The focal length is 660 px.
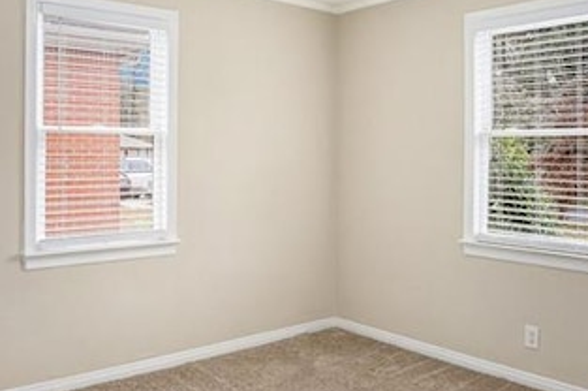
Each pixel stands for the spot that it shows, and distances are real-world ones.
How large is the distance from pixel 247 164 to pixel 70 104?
137 centimetres

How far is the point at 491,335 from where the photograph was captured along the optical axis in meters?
4.27

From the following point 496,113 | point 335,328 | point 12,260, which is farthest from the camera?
point 335,328

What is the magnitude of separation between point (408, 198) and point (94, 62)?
2333 millimetres

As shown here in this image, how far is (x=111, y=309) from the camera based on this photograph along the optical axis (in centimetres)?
402

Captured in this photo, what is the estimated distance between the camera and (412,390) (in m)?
3.97

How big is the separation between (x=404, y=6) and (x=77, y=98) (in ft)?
7.75

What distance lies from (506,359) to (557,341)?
37 centimetres

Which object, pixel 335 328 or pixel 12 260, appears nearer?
pixel 12 260

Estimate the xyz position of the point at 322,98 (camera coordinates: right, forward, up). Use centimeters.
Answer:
(22, 512, 76)

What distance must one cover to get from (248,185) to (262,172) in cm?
15

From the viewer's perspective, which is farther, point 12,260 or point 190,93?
point 190,93

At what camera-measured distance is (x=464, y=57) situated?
4.28 meters

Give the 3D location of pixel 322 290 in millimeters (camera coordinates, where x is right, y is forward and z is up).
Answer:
(212, 5234, -731)

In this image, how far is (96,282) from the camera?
3.94 m

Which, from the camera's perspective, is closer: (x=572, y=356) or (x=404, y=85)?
(x=572, y=356)

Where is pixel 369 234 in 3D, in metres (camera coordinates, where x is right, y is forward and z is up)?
(0.56, 5.01, -0.28)

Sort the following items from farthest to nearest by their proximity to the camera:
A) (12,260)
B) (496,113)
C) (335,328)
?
1. (335,328)
2. (496,113)
3. (12,260)

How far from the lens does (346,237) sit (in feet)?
17.1

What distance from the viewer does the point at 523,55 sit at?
160 inches

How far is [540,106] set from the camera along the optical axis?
3998 millimetres

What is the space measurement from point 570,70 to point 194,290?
106 inches

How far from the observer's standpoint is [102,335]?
13.1ft
